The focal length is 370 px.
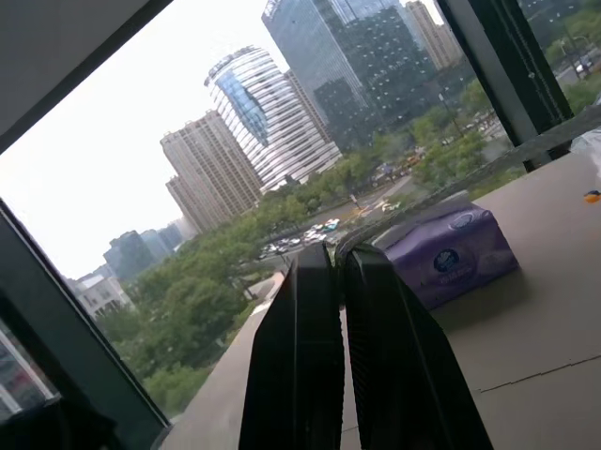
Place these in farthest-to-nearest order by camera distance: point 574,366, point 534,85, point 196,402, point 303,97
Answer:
point 303,97 → point 534,85 → point 196,402 → point 574,366

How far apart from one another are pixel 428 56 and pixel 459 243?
2.693 feet

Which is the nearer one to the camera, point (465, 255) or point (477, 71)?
point (465, 255)

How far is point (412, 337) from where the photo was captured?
0.06 m

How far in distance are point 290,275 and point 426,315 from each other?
1.12 inches

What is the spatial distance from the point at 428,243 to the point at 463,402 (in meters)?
0.32

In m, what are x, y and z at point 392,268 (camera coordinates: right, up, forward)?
(0.019, -0.009, 0.077)

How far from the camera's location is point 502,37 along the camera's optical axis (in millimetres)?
807

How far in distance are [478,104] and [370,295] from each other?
110.7 centimetres

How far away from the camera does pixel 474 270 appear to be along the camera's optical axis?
350 mm

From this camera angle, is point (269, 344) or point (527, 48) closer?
point (269, 344)

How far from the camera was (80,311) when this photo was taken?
1.44 m

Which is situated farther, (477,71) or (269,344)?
(477,71)

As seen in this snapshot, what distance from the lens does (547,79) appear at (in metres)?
0.78

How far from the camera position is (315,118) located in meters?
1.10

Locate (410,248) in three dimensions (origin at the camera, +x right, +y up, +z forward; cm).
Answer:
(11.0, -2.1, 36.5)

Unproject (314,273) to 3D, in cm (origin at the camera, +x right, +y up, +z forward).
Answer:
(0.3, -1.0, 7.9)

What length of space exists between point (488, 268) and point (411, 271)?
0.07m

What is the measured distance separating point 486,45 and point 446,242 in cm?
68.6

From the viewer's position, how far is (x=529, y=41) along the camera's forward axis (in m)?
0.80

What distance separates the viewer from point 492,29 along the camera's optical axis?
0.81 meters

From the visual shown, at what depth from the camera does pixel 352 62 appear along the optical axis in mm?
1030

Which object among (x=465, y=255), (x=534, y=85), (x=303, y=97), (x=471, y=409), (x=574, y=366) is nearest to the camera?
(x=471, y=409)
